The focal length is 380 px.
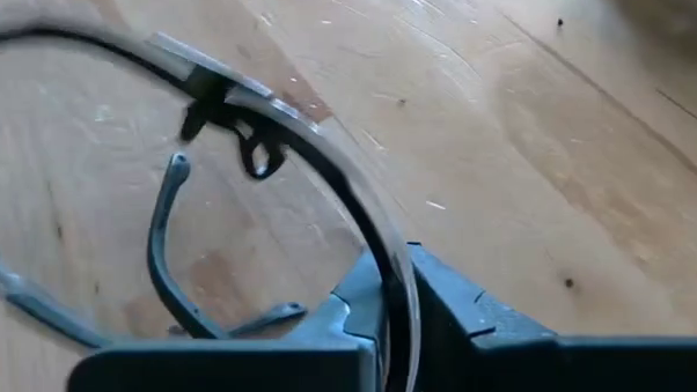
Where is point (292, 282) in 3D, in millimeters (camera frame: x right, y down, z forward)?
(-16, 26, 111)

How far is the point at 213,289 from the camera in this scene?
11.1 cm

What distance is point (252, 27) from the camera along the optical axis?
0.153 metres

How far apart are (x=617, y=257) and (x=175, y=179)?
144 millimetres

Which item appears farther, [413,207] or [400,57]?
[400,57]

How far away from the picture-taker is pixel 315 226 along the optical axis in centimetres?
11.8

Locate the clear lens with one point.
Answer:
(391, 281)

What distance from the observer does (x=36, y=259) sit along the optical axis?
115 millimetres

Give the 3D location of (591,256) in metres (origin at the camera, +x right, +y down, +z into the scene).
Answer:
(0.076, 0.019, 0.114)

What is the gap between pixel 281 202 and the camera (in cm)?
12.2

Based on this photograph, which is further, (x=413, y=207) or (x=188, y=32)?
(x=188, y=32)

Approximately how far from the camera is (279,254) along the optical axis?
11.5 centimetres

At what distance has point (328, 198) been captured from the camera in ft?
0.401

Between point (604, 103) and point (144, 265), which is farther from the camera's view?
point (604, 103)

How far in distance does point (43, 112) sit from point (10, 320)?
72mm

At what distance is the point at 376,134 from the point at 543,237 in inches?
2.53

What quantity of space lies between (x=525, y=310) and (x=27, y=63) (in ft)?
0.646

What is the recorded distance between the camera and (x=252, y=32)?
0.152m
